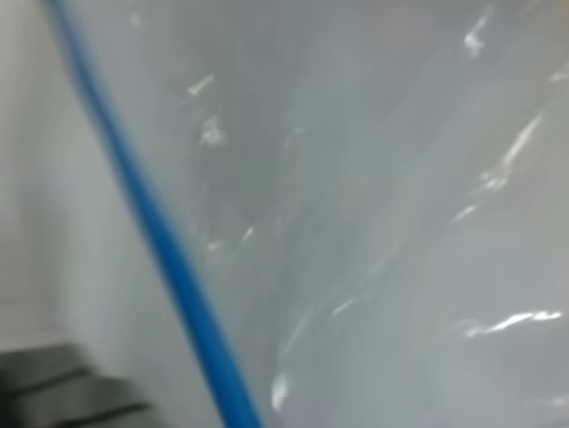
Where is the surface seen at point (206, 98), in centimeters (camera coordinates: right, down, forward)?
(-3.8, -5.6, 41.7)

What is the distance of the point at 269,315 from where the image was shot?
1.237 ft

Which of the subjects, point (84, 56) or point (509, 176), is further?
point (84, 56)

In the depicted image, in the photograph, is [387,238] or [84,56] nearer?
[387,238]

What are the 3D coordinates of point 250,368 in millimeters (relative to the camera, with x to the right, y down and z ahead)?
(-15, 71, 391)

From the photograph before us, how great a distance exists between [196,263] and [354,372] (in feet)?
0.43

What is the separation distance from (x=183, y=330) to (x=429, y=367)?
184 mm

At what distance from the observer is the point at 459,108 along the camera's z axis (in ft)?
0.91

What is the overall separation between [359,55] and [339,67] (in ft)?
0.04

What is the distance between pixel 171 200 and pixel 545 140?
24.3 centimetres

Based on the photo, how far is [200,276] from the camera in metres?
0.43

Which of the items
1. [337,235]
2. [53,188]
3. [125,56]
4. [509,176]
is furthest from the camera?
[53,188]

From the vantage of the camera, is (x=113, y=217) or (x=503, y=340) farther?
(x=113, y=217)

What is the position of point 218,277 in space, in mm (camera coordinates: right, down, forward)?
(-32, 31, 413)

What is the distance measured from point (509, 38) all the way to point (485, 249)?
0.07 metres

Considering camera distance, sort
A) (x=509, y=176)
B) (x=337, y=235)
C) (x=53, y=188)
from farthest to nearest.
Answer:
(x=53, y=188) → (x=337, y=235) → (x=509, y=176)

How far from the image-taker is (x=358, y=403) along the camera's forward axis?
326mm

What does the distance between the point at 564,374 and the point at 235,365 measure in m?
0.19

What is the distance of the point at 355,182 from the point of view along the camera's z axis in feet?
1.06

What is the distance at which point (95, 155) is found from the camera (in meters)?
0.54

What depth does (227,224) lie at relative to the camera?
0.41 meters

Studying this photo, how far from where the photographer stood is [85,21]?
1.774 ft

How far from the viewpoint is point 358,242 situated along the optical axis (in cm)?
32.3
